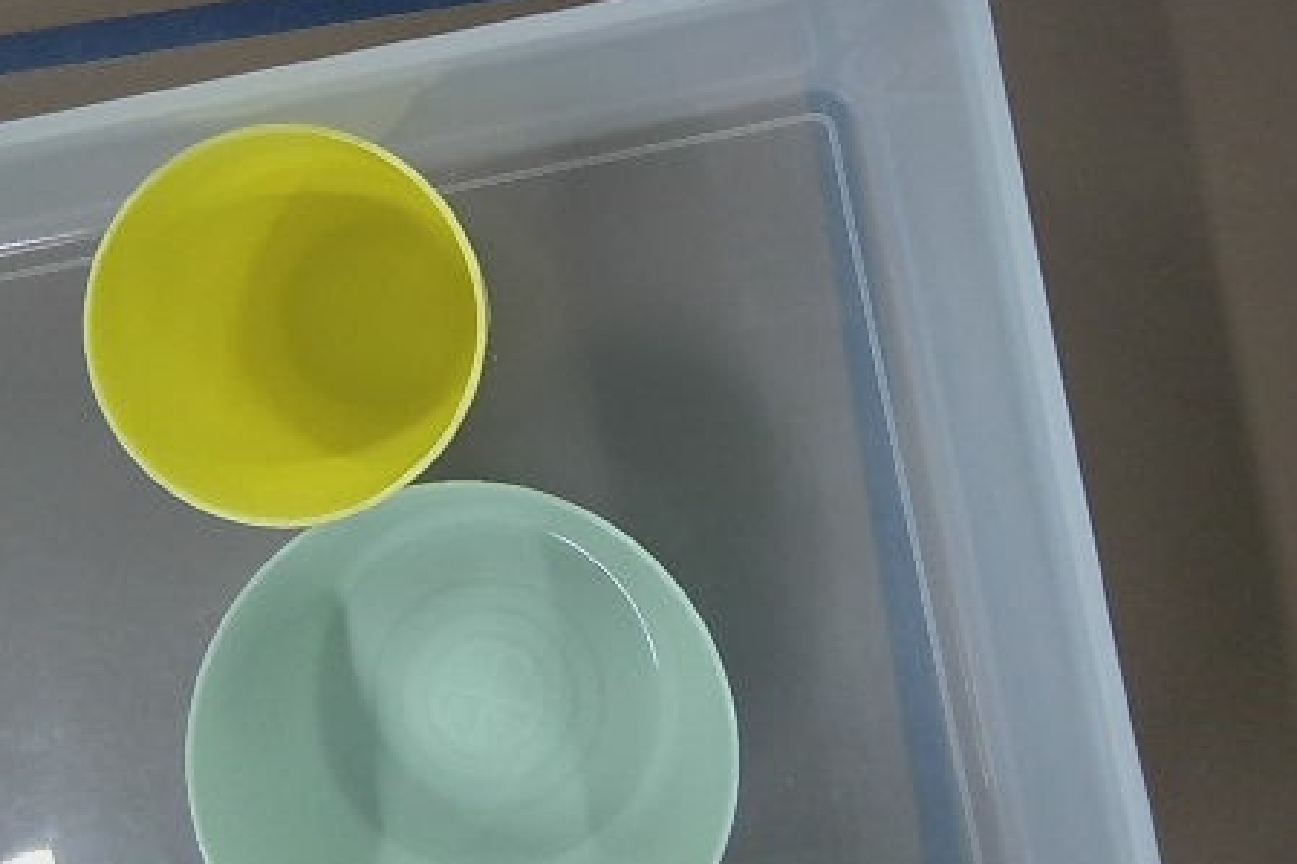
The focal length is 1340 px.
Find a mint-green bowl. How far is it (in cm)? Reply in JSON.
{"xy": [460, 723], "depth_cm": 32.7}
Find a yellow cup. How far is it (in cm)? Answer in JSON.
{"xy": [281, 322], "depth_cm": 32.4}
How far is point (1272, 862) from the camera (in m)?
0.33
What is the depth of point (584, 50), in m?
0.26
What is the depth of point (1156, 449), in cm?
33.6
